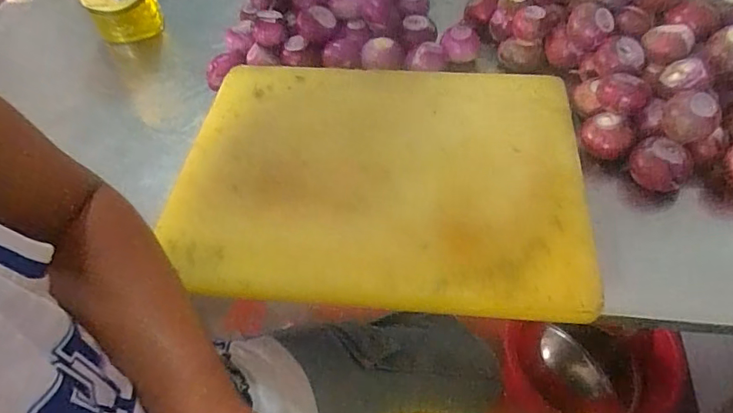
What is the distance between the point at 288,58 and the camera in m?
0.622

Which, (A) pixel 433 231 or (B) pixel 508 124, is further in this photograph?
(B) pixel 508 124

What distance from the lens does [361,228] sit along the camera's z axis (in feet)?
1.530

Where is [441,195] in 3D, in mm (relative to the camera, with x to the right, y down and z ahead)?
(72, -10, 481)

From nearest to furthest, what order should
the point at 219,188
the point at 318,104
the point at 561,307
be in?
the point at 561,307 < the point at 219,188 < the point at 318,104

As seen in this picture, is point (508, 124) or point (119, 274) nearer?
point (119, 274)

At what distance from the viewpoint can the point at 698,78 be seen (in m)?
0.489

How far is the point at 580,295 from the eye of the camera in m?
0.408

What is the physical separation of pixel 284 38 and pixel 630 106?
398mm

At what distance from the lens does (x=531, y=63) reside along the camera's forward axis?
60.7cm

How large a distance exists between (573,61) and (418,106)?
0.195 meters

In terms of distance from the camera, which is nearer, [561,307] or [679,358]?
[561,307]

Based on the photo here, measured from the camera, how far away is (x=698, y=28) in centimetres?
55.3

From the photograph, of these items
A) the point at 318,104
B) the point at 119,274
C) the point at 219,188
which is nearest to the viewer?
the point at 119,274

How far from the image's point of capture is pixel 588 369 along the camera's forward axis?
36.90 inches

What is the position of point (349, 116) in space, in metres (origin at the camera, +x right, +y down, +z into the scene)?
(-0.018, -0.099, 0.557)

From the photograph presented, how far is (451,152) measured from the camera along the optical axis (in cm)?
51.1

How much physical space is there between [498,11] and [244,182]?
0.366 m

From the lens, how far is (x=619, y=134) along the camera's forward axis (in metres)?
0.500

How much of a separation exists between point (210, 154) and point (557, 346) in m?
0.738

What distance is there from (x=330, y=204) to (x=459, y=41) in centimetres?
27.4

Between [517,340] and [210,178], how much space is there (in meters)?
0.711

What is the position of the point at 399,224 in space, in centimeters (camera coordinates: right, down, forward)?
(3.1, 1.7, 46.7)
